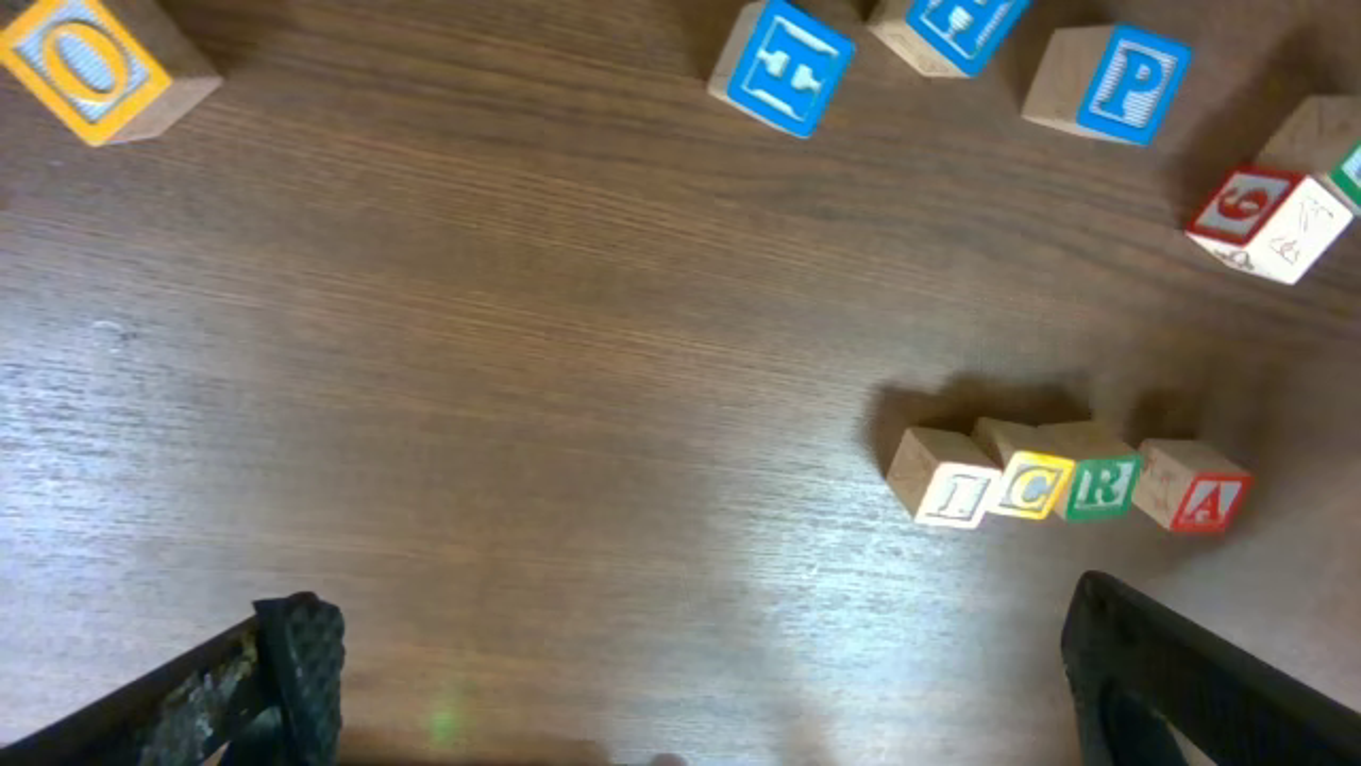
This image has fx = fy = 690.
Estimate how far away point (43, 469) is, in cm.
25.3
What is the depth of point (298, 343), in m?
0.25
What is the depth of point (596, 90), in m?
0.23
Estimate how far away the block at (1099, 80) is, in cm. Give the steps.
Real span ≈ 4.3 cm
Endpoints: (1043, 60), (1171, 106)
Span in pixels = √((1171 - 1043)² + (106 - 60)²) = 136 px
Depth = focal length × real span / span in pixels = 690 × 4.3 / 136 = 21.8 cm
